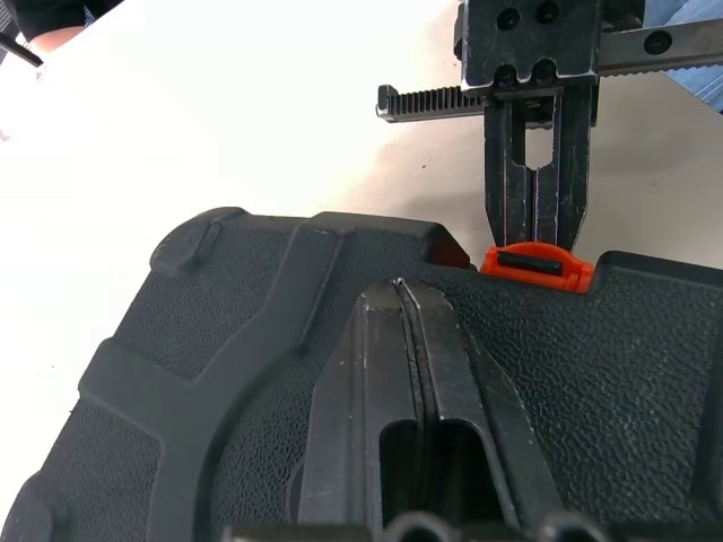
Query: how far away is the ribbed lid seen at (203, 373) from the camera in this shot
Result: about 12.4cm
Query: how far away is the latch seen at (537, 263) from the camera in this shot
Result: about 11.1cm
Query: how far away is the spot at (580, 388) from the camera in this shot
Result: about 8.9cm
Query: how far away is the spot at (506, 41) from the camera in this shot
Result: about 11.7cm
